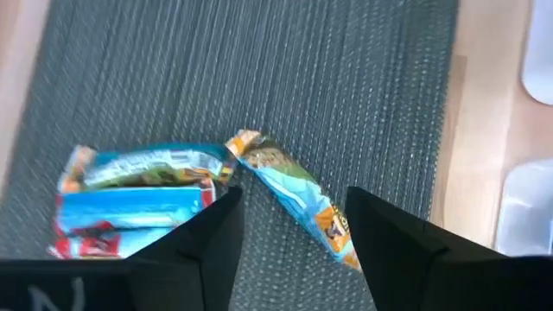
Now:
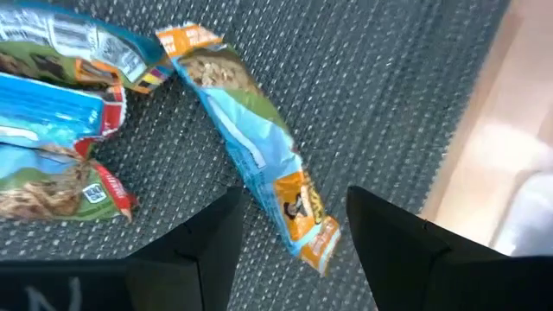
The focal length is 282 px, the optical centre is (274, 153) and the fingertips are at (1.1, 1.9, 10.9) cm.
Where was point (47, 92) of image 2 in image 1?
[168, 192]
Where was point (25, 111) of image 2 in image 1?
[157, 206]
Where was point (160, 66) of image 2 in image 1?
[229, 161]
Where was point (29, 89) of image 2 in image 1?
[159, 193]
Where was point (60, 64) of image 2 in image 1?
[173, 173]
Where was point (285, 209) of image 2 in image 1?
[326, 232]
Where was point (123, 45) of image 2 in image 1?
[208, 155]
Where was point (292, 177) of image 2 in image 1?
[326, 211]
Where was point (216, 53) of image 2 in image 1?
[261, 145]
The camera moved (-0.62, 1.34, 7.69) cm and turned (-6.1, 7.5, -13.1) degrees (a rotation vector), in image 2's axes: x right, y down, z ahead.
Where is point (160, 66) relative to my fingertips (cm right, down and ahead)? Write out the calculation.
Same point in image 1: (229, 161)
Lens distortion: small
Without the rotation = (229, 161) rotated by (6.1, -7.5, 13.1) degrees = (193, 116)
Disparity in y = 116 - 66 = 50 px
Pixels from centre = 116 - 153 = -37 px
Depth = (focal length * move down - pixels from centre * move ahead) / disparity = (282 * 1.34 - (-37) * 7.69) / 50 = (377.88 - (-284.53)) / 50 = 662.41 / 50 = 13.2 cm
Right of the camera = (x - centre x) * depth / focal length = (160 - 274) * 13.2 / 282 = -5.3 cm
Down from the camera = (y - centre y) * depth / focal length = (66 - 153) * 13.2 / 282 = -4.1 cm
From the fingertips = (right, down, depth) - fingertips = (-5.3, -4.1, 13.2) - (1.1, 1.9, 10.9) = (-6.4, -6.0, 2.3) cm
Would closing now pinch that exact spot? no
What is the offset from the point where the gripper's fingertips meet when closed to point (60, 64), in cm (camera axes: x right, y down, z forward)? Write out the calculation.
Same point in image 1: (173, 173)
Lens distortion: small
Without the rotation = (173, 173) rotated by (6.1, -7.5, 13.1) degrees = (130, 114)
Disparity in x = 130 - 60 = 70 px
Pixels from centre = 130 - 274 = -144 px
Depth = (focal length * move right - pixels from centre * move ahead) / disparity = (282 * (-0.62) - (-144) * 7.69) / 70 = (-174.84 - (-1107.36)) / 70 = 932.52 / 70 = 13.3 cm
Right of the camera = (x - centre x) * depth / focal length = (60 - 274) * 13.3 / 282 = -10.1 cm
Down from the camera = (y - centre y) * depth / focal length = (64 - 153) * 13.3 / 282 = -4.2 cm
From the fingertips = (right, down, depth) - fingertips = (-10.1, -4.2, 13.3) - (1.1, 1.9, 10.9) = (-11.2, -6.1, 2.4) cm
Would closing now pinch that exact spot? no
